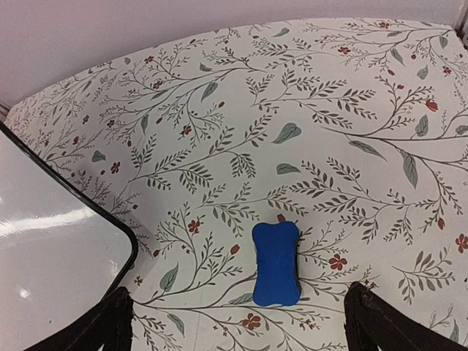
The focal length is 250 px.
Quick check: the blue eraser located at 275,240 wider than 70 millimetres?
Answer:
Nope
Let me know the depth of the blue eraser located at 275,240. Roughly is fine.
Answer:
Approximately 8 inches
